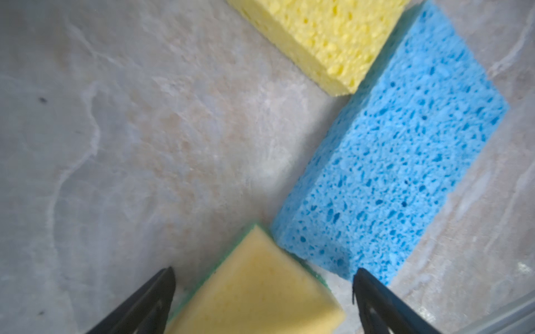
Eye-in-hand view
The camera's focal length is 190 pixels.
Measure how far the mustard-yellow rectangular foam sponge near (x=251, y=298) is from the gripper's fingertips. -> 1.2 cm
